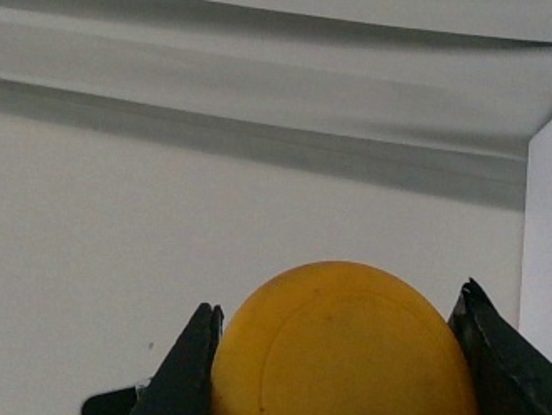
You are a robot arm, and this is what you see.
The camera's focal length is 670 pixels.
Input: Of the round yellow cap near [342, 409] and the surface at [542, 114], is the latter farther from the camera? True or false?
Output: True.
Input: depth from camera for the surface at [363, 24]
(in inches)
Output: 23.8 inches.
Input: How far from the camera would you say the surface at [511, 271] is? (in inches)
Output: 32.0 inches.
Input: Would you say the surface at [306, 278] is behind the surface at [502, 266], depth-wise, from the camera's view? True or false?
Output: False.
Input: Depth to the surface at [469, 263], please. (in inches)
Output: 32.1 inches.
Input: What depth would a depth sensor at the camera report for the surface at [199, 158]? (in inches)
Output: 33.0 inches.
